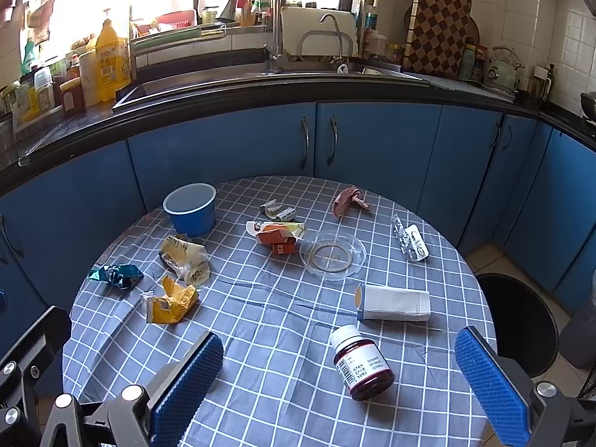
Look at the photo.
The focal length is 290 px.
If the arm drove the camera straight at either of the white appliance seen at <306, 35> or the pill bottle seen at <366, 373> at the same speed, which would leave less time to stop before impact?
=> The pill bottle
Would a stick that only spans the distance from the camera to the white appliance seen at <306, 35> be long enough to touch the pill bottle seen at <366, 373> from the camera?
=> Yes
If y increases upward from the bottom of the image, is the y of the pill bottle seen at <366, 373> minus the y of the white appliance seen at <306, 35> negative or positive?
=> Negative
